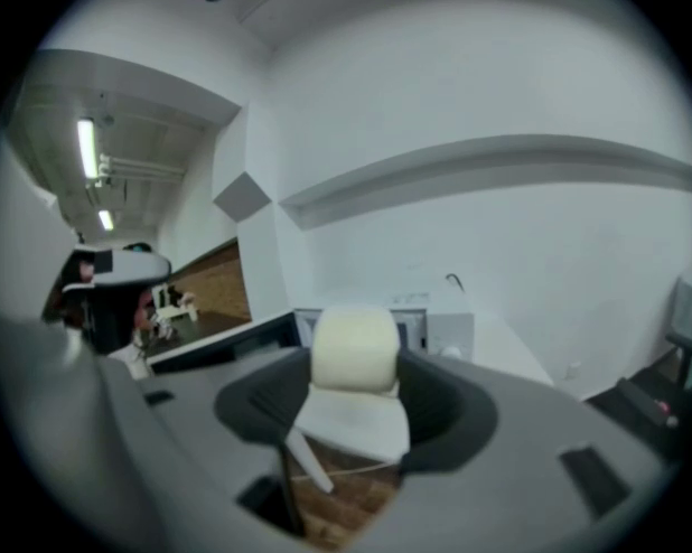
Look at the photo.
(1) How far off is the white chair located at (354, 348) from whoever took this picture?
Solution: Around 3.8 inches.
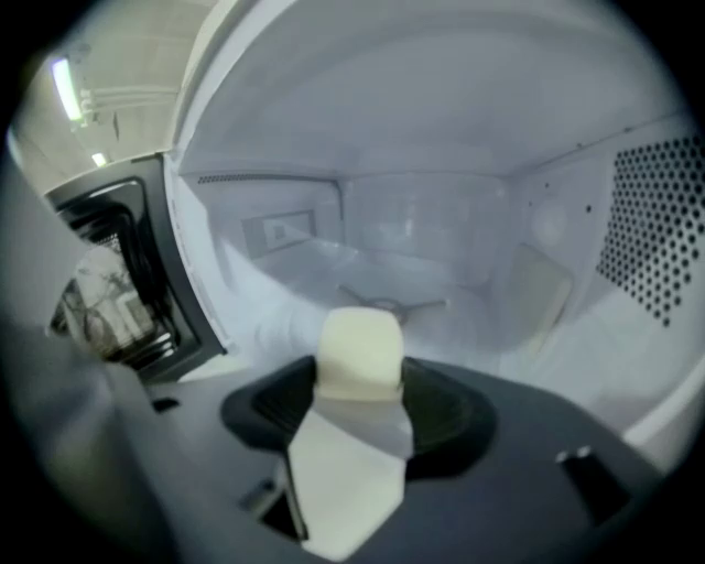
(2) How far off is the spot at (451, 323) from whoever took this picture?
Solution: Around 7.4 inches.
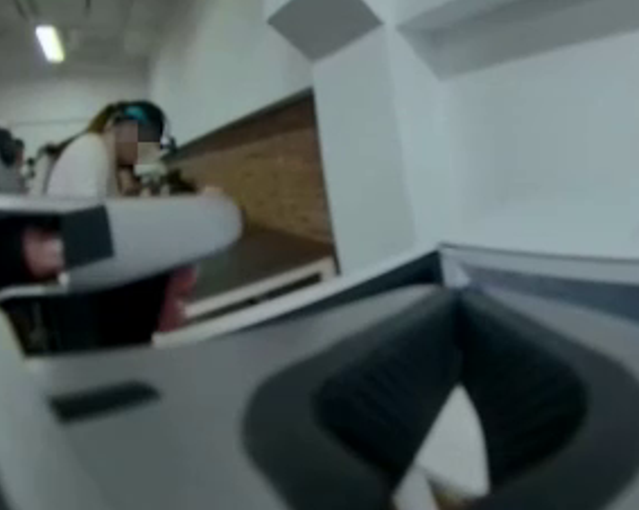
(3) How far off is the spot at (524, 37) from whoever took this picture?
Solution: Around 23.0 inches.
